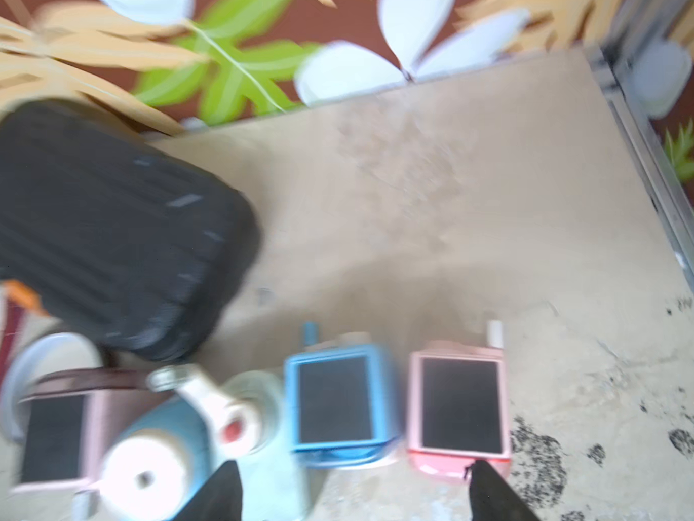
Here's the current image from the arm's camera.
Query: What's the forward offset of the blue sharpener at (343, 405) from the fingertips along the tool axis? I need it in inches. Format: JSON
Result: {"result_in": 2.9}
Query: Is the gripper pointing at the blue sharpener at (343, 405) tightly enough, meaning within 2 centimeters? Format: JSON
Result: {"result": false}
